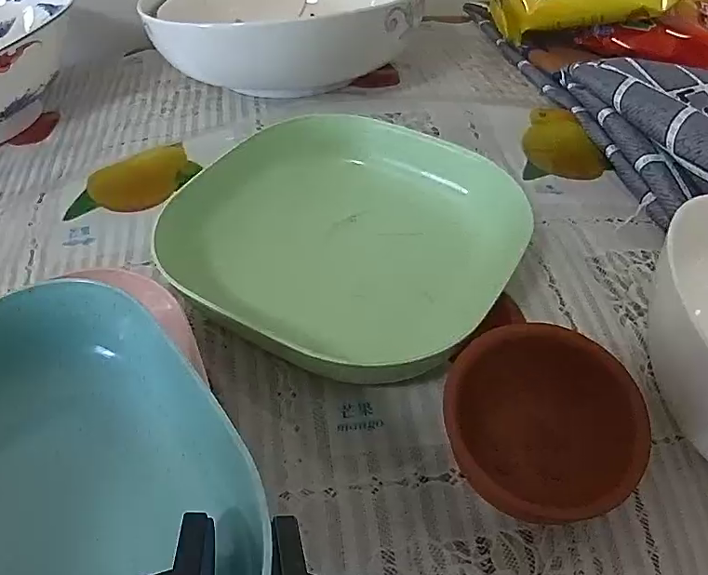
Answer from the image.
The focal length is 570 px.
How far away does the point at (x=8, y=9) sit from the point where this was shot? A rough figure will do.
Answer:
0.38m
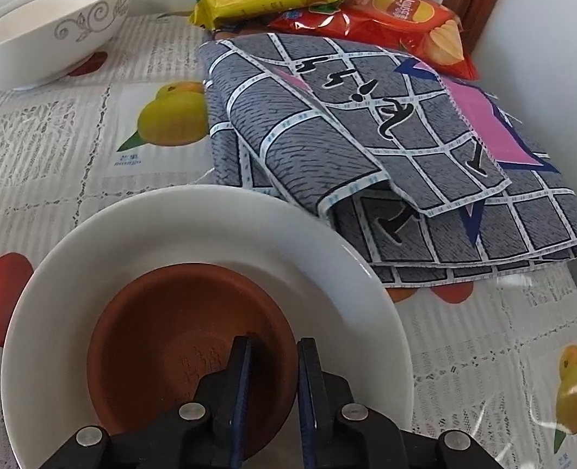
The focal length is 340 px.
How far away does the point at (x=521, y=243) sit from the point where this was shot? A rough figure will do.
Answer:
0.17m
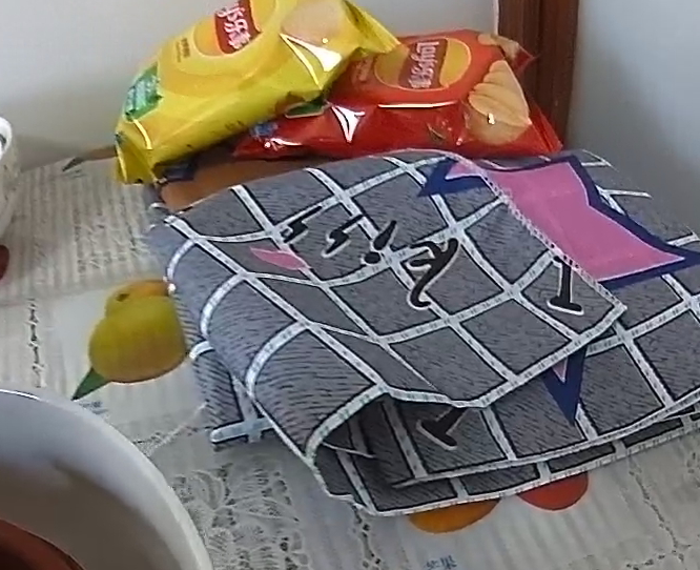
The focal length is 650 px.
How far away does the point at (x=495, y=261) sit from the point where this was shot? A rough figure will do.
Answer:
0.31m
